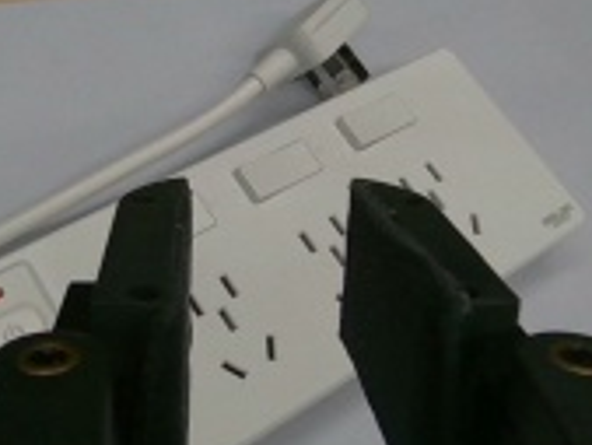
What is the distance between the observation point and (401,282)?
0.303 feet

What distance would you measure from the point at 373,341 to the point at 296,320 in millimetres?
137

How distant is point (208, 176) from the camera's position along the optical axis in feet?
0.820

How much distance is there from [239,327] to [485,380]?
0.504 feet

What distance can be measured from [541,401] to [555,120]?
27.8cm

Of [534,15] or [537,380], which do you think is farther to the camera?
[534,15]

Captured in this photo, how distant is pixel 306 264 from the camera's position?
0.806ft

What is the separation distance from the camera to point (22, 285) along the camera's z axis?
217 mm

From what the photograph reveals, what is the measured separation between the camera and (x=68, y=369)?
2.81 inches

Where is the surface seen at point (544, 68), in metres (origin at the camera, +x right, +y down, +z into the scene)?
(0.107, -0.067, 0.344)

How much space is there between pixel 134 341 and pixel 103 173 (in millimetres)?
179

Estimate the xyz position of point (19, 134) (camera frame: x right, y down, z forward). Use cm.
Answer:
(-10.1, -3.2, 26.6)

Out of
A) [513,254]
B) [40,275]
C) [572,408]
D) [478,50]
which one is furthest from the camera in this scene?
[478,50]

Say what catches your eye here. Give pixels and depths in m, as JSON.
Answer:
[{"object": "plug", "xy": [320, 36], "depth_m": 0.277}, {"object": "power strip", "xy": [264, 289], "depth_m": 0.238}]

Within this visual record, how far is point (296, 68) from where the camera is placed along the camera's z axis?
28.5cm

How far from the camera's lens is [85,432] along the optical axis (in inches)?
2.49

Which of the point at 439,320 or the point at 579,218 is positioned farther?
the point at 579,218

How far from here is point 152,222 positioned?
99 mm
